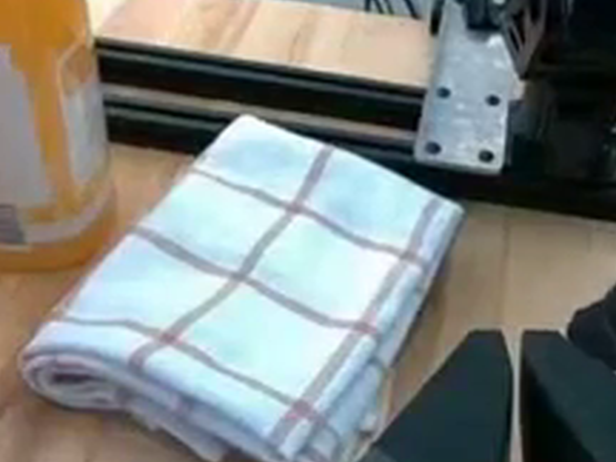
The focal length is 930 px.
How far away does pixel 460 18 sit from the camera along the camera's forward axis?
0.623 m

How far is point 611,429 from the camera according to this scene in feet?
0.248

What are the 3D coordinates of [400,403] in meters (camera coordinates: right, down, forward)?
(0.044, 0.078, 0.421)

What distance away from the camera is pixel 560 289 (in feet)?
1.544

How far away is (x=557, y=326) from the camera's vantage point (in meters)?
0.453

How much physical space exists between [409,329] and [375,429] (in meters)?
0.051

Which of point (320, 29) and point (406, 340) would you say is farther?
point (320, 29)

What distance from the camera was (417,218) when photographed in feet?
1.531

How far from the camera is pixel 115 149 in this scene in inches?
21.42

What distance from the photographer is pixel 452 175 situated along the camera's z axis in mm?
514

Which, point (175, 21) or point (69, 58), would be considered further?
point (175, 21)

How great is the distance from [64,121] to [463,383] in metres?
0.369

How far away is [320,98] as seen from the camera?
568 millimetres

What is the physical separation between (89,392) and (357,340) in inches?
4.50

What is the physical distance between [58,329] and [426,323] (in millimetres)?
169

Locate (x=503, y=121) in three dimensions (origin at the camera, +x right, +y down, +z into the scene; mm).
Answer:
(117, -65, 539)

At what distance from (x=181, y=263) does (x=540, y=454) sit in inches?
14.16

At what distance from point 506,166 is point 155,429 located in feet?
0.780

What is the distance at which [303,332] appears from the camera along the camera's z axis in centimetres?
40.7

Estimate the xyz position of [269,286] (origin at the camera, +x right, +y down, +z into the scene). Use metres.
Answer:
(-0.016, 0.025, 0.430)
